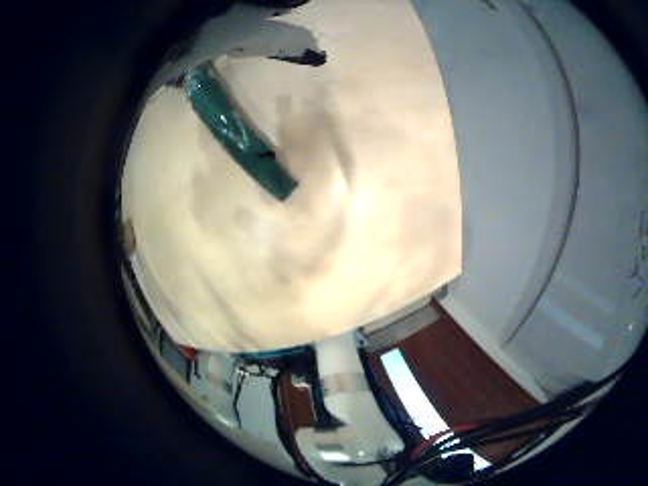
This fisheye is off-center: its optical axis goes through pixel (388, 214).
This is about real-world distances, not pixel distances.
1. Calculate the distance from the spot at <521, 217> to the spot at <357, 264>.
740 millimeters.
2. What's the depth to the spot at <357, 264>?
224 millimeters.
3. Estimate the distance between the camera and the spot at <318, 92>.
141 millimeters.
4. Estimate the camera's range to the spot at <525, 169>.
468 millimeters.
5. Which object, the spot at <397, 286> or the spot at <314, 300>, has more distance to the camera?
The spot at <397, 286>.
